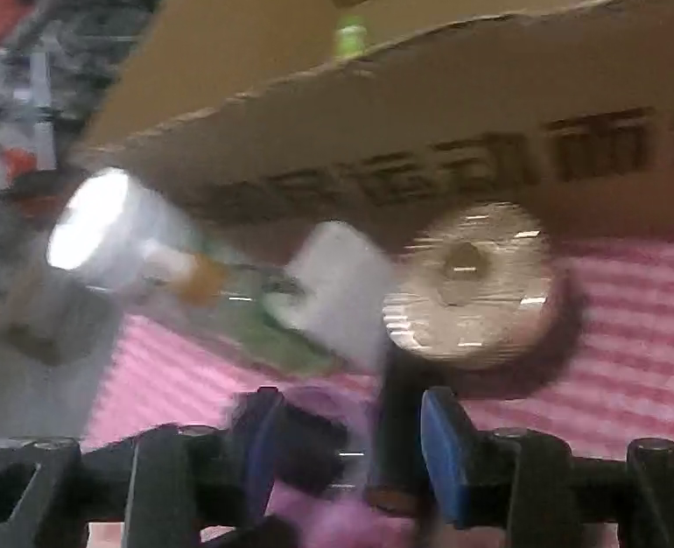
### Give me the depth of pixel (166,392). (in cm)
36.1

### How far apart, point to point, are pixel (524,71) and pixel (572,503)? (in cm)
11.7

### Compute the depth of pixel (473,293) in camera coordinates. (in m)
0.200

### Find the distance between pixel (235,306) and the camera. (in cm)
25.3

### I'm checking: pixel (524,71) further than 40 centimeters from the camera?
no

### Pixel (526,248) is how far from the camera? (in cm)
19.4

